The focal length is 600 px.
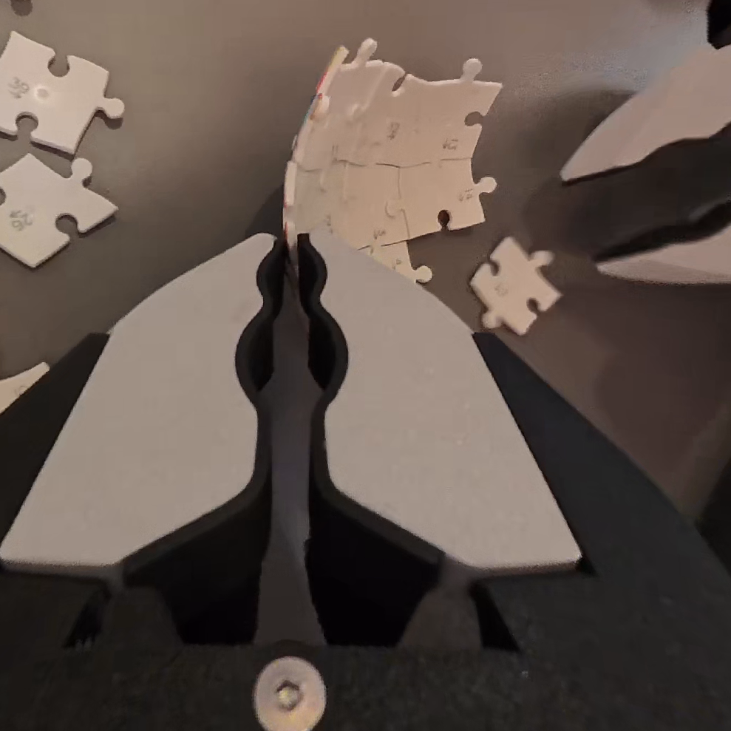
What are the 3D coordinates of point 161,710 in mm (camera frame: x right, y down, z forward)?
(-17, 27, 51)

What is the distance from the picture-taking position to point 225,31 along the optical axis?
6.71 inches

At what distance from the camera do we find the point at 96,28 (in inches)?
5.98

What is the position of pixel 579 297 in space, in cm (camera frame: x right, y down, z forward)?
(8.1, -3.0, 24.1)

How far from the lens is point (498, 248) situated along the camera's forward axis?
0.220m

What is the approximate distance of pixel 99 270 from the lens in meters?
0.155

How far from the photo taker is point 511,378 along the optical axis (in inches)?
3.58

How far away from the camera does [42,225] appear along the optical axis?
146 millimetres

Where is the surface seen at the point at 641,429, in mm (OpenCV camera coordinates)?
(107, 21, 257)

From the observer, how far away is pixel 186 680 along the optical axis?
0.053m

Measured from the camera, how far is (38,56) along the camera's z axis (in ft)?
0.468

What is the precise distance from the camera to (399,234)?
7.69 inches
